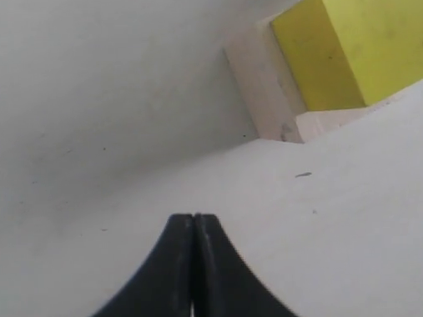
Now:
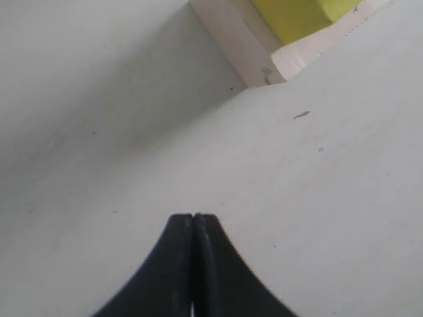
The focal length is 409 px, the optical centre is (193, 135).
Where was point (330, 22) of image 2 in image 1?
[365, 104]
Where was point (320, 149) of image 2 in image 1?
[315, 212]
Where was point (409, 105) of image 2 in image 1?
[404, 188]
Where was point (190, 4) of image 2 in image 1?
[224, 50]
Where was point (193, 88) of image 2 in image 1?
[208, 127]
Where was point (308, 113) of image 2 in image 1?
[309, 174]
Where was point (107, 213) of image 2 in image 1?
[98, 229]
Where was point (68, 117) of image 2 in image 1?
[84, 128]
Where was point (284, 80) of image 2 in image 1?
[301, 142]
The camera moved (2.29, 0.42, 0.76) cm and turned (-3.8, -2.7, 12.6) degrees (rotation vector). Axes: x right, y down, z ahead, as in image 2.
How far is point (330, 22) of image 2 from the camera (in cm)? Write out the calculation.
Same point in image 1: (365, 104)
Lens distortion: small
Without the rotation = (365, 104) rotated by (3.8, 2.7, -12.6) degrees = (376, 36)
Parallax in x = 376 - 330 = 46 px
Pixels from centre = 376 - 193 = 183 px
Depth = (focal length · move right - pixels from centre · move ahead) / parallax = (409 · 2.29 - 183 · 0.76) / 46 = (936.61 - 139.08) / 46 = 797.53 / 46 = 17.3 cm
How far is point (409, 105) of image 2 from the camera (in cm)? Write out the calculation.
Same point in image 1: (404, 188)
Lens distortion: small
Without the rotation = (404, 188) rotated by (3.8, 2.7, -12.6) degrees = (432, 111)
Parallax in x = 432 - 409 = 23 px
Pixels from centre = 432 - 193 = 239 px
Depth = (focal length · move right - pixels from centre · move ahead) / parallax = (409 · 2.29 - 239 · 0.76) / 23 = (936.61 - 181.64) / 23 = 754.97 / 23 = 32.8 cm
